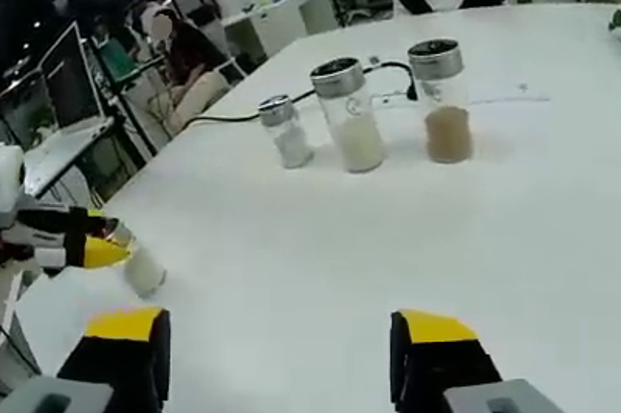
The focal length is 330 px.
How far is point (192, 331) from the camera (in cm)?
26.8
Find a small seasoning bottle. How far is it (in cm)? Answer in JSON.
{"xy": [277, 115], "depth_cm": 39.2}
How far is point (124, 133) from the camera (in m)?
0.840
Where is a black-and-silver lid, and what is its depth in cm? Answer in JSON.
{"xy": [435, 59], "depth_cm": 26.4}
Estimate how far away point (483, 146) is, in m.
0.314
